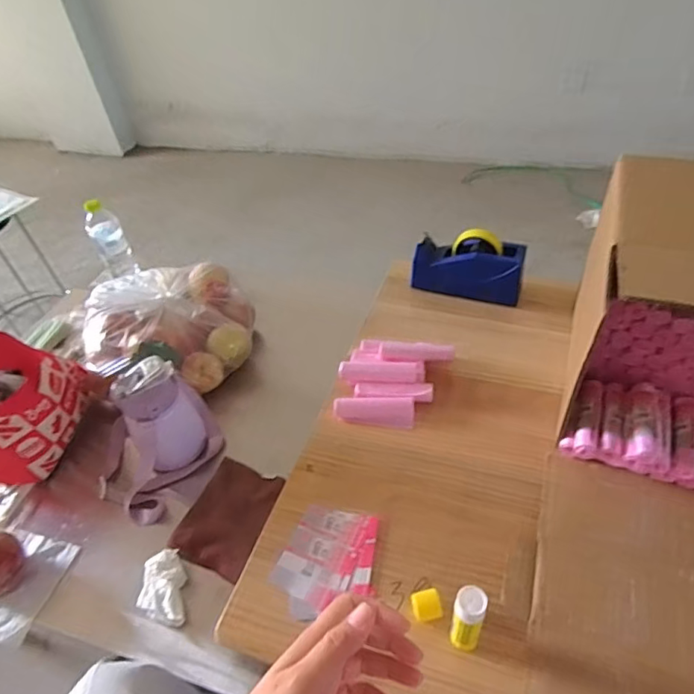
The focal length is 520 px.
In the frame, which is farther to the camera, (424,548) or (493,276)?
(493,276)

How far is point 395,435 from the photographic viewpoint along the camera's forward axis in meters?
0.776

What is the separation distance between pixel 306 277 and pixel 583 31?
69.50 inches

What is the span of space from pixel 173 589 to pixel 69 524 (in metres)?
0.232

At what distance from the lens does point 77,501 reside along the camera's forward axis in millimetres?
819

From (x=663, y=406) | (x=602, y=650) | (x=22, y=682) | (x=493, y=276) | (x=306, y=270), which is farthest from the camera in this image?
(x=306, y=270)

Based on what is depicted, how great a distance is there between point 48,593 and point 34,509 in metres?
0.151

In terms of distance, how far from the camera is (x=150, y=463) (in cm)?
81.4

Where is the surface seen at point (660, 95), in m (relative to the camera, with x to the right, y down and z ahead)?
(1.403, -1.129, 2.329)

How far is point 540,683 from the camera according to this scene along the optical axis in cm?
53.7

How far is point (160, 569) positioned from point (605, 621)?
556 millimetres

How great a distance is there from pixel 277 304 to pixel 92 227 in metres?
0.895

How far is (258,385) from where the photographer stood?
3.262 ft

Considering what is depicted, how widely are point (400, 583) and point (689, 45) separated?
2617 mm

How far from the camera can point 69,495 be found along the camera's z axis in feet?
2.734

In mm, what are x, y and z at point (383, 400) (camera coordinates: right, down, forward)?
(56, 81, 792)

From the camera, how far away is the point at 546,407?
30.35 inches

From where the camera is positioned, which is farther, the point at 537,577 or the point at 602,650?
the point at 537,577

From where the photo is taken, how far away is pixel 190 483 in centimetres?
83.7

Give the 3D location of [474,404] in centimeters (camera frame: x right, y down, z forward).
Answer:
(19.7, 8.8, 80.4)

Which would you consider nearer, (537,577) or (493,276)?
(537,577)

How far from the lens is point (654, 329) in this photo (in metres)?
0.679

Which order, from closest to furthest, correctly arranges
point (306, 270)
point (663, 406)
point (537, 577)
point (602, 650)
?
point (602, 650)
point (537, 577)
point (663, 406)
point (306, 270)
